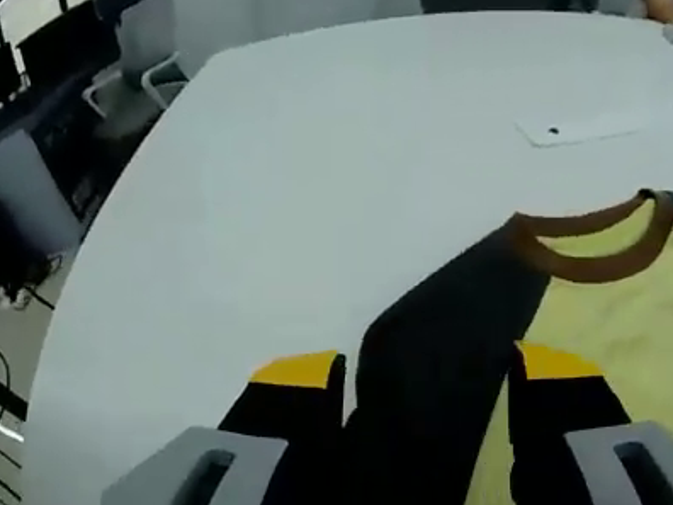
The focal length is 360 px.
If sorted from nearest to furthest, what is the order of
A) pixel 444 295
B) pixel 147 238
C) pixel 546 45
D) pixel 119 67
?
pixel 444 295, pixel 147 238, pixel 546 45, pixel 119 67

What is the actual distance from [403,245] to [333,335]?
7.7 cm

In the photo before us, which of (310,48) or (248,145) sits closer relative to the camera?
(248,145)

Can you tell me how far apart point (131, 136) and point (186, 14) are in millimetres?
1034

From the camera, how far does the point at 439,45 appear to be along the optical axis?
51.4cm

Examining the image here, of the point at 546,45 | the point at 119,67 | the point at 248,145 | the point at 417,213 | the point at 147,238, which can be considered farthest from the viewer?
the point at 119,67

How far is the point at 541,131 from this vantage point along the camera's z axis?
11.50 inches

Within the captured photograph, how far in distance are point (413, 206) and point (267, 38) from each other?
0.76 m

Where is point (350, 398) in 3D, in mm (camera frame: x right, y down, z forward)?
(4, 74, 172)

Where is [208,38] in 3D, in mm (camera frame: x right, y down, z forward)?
(-900, -1299, 1926)

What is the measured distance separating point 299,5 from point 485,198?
78.7cm

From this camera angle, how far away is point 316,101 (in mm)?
416

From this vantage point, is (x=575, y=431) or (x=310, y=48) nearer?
(x=575, y=431)

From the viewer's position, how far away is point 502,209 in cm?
23.7

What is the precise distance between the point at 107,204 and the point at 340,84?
0.34 metres

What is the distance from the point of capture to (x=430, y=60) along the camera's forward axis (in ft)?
1.52

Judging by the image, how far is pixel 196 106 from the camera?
497mm

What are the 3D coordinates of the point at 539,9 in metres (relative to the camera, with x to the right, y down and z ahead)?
(1.428, -1.758, 1.875)

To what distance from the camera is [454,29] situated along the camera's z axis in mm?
576

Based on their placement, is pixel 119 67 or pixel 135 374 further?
pixel 119 67

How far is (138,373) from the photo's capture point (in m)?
0.20

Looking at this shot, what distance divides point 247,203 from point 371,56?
0.36 meters

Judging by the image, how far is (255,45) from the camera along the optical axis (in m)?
0.72
